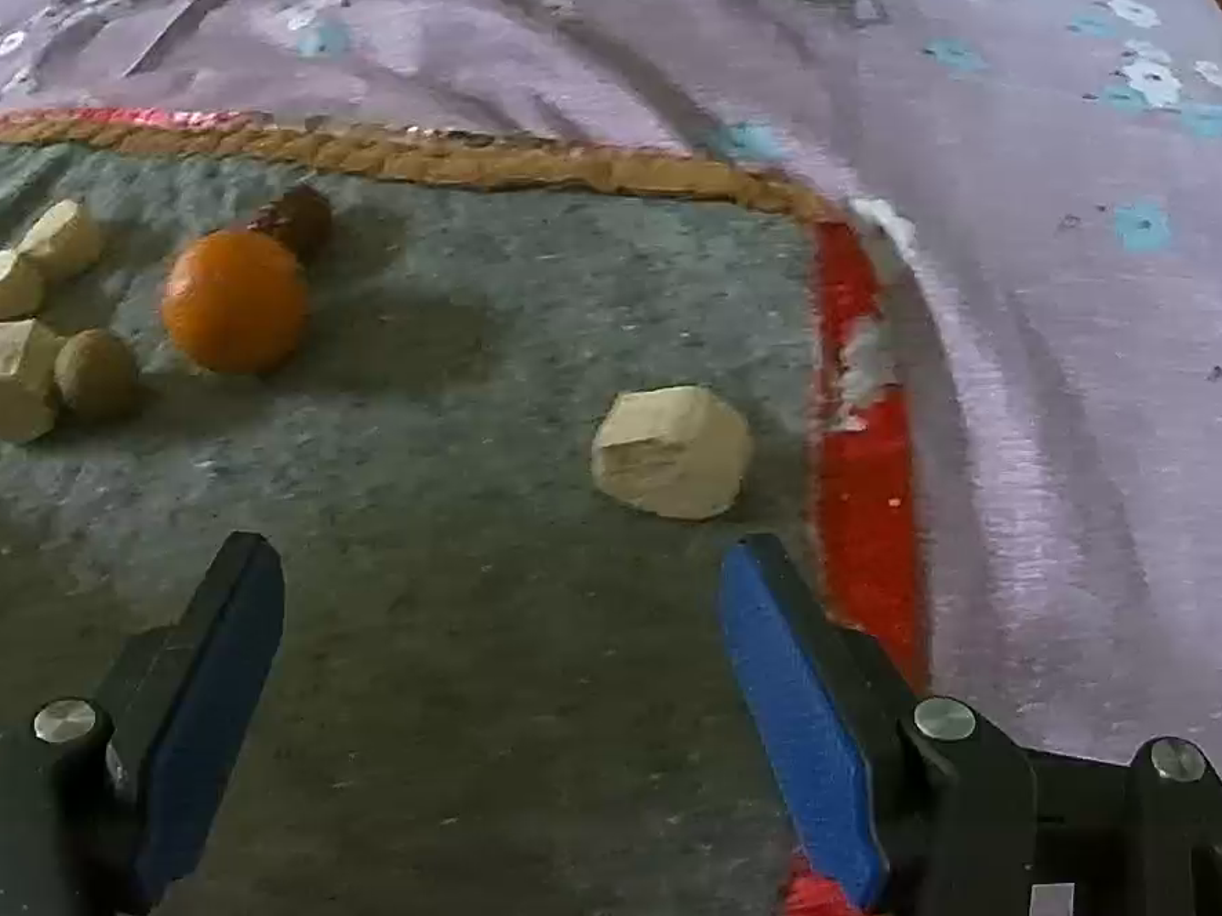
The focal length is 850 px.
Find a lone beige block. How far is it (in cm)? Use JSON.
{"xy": [672, 453], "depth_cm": 14.7}
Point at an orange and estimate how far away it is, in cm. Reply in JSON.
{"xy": [235, 301], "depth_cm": 18.2}
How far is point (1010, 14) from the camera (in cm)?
27.0
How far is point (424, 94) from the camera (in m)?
0.26
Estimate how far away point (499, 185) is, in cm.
22.6
